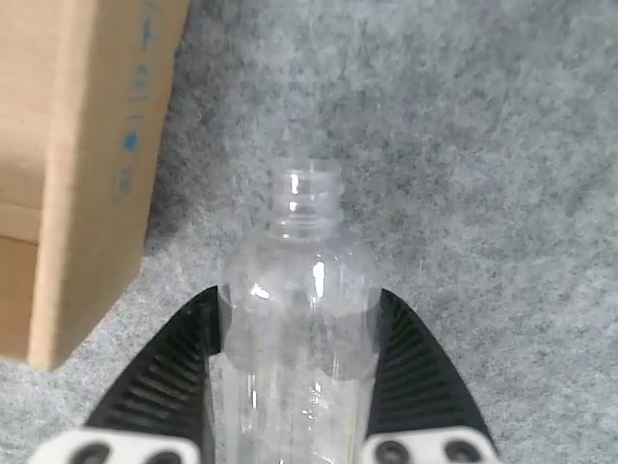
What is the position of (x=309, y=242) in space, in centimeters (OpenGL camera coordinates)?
(-0.2, -0.3, -11.9)

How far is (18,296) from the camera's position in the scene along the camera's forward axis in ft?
0.362

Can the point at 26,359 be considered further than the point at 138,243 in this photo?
No

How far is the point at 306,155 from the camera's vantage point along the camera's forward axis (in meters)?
0.131

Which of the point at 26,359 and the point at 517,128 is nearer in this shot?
the point at 26,359

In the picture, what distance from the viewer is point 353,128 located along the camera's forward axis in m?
0.129

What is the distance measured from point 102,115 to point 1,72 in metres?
0.066

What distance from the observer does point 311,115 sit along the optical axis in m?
0.128

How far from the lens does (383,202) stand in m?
0.136

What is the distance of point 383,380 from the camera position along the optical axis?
0.095 metres

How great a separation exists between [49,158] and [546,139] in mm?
128

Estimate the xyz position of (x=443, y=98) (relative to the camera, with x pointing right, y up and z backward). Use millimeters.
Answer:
(37, 39, -126)

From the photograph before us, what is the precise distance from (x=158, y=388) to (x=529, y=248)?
0.383 ft

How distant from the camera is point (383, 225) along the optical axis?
138 millimetres

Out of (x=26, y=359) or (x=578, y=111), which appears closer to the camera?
(x=26, y=359)

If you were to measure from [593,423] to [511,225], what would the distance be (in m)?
0.090

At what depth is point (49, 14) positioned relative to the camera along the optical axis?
0.384 ft

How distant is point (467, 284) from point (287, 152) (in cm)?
7.4

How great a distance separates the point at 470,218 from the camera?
138 millimetres

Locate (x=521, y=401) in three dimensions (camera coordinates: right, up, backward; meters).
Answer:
(0.075, -0.062, -0.161)

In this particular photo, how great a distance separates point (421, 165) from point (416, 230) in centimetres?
2.1
